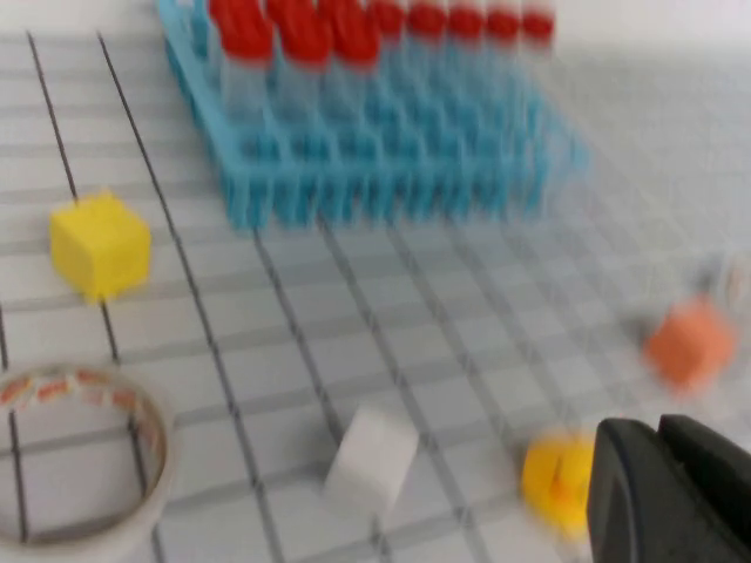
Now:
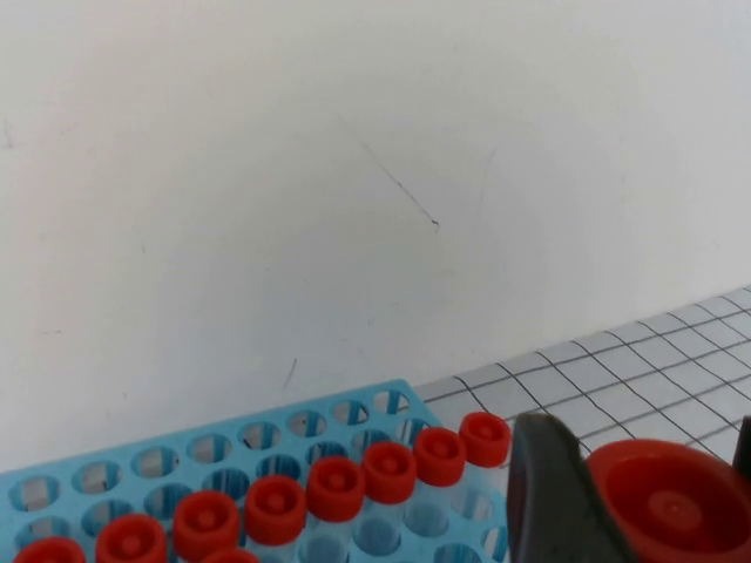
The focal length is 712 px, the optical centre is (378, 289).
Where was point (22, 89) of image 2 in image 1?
out of view
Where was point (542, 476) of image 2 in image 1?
on the gripper
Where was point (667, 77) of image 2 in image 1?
out of view
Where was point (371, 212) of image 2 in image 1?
out of view
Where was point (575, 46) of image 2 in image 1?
out of view
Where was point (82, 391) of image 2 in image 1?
out of view
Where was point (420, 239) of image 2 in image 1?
out of view
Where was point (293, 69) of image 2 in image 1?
out of view
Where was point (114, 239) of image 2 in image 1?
out of view
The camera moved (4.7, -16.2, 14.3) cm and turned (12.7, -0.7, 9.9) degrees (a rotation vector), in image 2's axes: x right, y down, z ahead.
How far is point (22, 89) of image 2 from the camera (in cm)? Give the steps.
Same point in image 1: out of view, so can't triangulate
Depth ≈ 34.3 cm
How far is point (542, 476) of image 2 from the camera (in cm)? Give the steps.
Same point in image 1: it moves with the camera, so can't triangulate
Depth ≈ 9.2 cm
